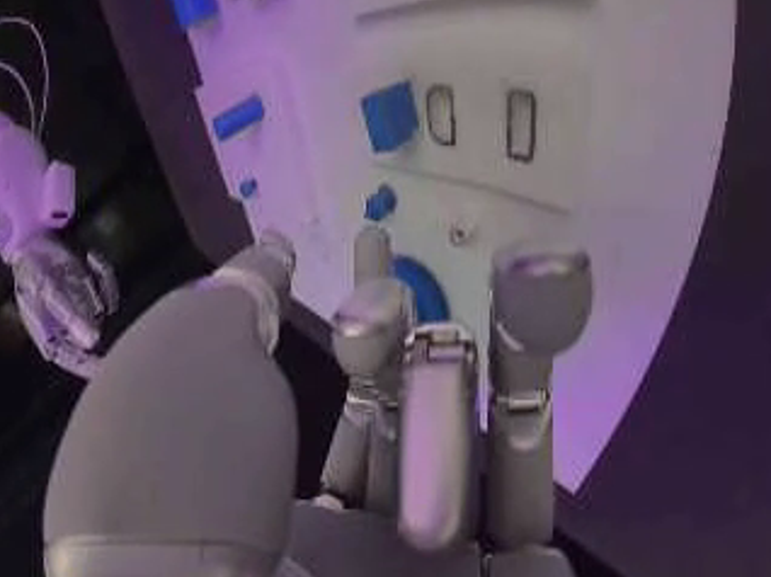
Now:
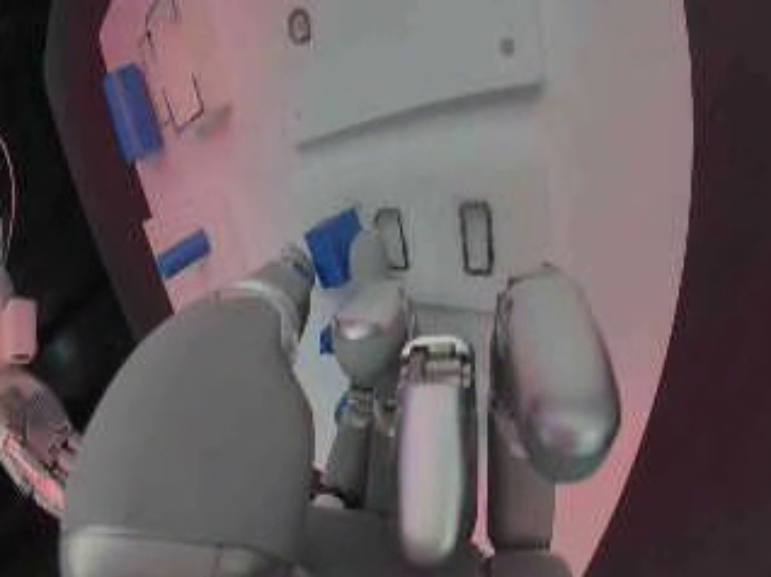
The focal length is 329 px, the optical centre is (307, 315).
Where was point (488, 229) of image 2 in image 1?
[532, 117]
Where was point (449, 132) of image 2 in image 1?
[503, 22]
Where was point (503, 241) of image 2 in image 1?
[545, 131]
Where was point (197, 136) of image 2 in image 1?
[255, 4]
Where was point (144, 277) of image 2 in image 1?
[192, 141]
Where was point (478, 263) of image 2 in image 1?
[520, 148]
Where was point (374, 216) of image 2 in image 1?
[426, 92]
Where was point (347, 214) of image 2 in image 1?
[402, 87]
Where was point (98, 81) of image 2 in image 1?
out of view
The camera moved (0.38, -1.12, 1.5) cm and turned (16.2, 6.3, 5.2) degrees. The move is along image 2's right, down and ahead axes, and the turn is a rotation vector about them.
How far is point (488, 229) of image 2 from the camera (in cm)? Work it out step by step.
Same point in image 1: (532, 117)
Lens distortion: too large to triangulate
Depth by eye ~ 10.9 cm
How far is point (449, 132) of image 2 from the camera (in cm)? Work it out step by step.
Same point in image 1: (503, 22)
Lens distortion: too large to triangulate
Depth by eye ~ 10.8 cm
